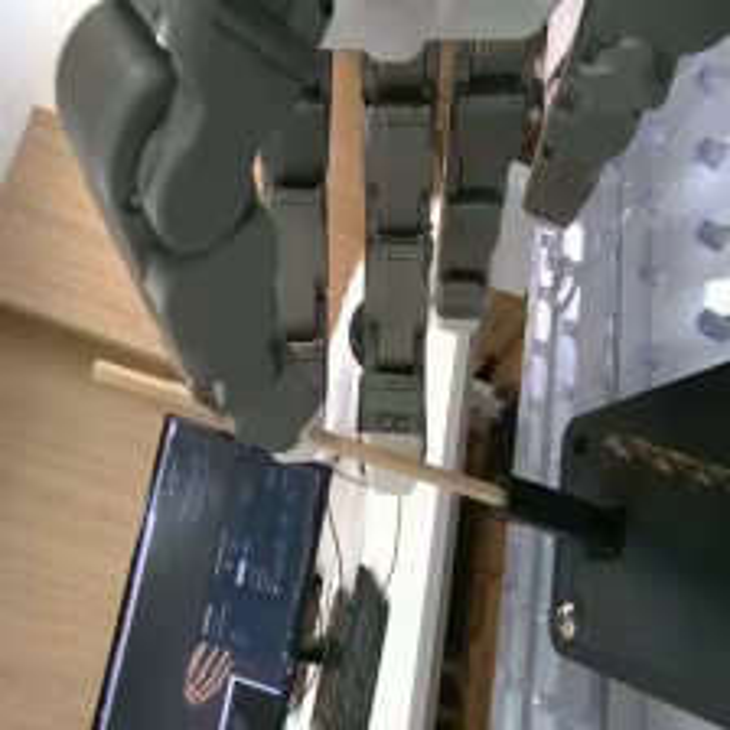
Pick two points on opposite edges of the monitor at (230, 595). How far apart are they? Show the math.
Physical size ≈ 32.0 cm
Edges: (133, 572), (304, 613)
Apparent size = √((304 - 133)² + (613 - 572)²) = 176 px
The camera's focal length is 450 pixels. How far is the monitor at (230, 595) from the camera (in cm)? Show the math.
Distance from the camera = focal length × physical size / apparent size = 450 × 32.0 / 176 = 81.8 cm
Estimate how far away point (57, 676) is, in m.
2.18
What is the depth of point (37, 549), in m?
2.25
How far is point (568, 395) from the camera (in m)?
0.22
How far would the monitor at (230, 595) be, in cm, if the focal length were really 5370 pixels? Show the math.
Distance from the camera = focal length × physical size / apparent size = 5370 × 32.0 / 176 = 976.4 cm
